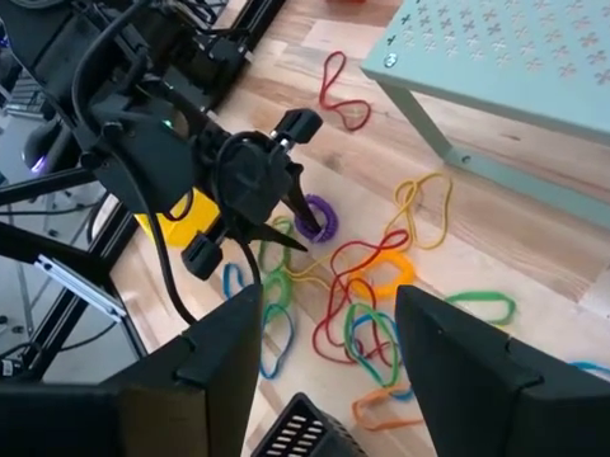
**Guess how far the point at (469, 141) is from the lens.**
365 mm

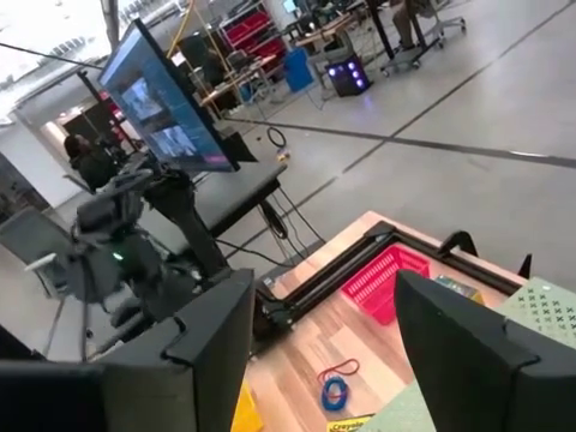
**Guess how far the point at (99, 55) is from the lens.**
4372 mm

